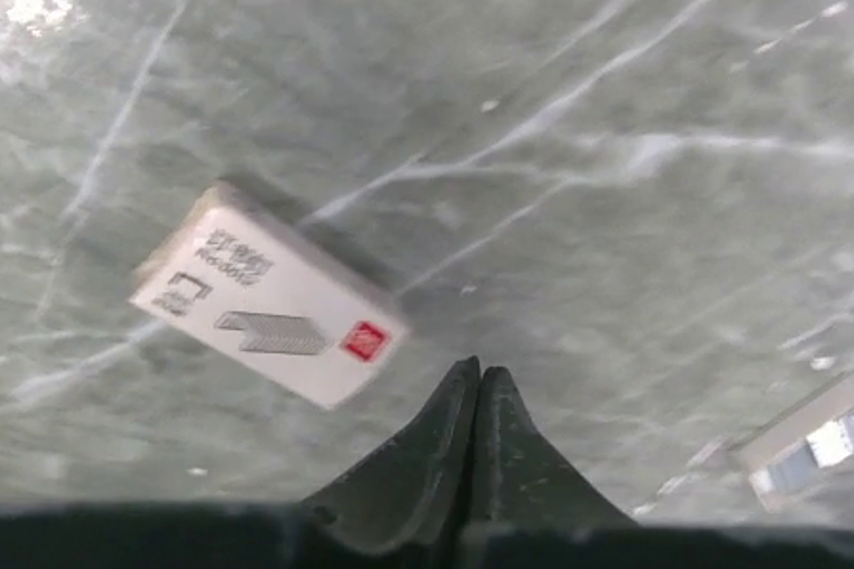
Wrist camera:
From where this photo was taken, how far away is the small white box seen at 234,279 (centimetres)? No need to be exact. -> Around 16 centimetres.
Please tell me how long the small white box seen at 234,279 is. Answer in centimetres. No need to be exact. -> close to 6 centimetres
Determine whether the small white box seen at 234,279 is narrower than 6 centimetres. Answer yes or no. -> Yes
